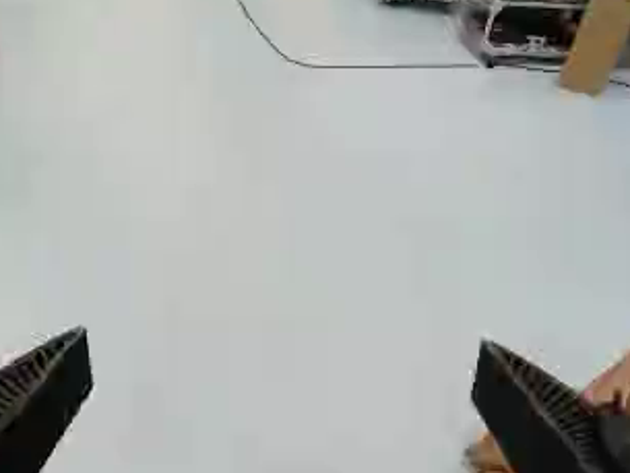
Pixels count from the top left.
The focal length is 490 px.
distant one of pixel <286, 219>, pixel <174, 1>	Pixel <174, 1>
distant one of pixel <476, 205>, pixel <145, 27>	Pixel <145, 27>
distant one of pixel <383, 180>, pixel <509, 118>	Pixel <509, 118>
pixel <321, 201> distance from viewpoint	5.5 feet
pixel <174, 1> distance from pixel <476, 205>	8.2 feet
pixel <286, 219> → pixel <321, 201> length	0.5 feet
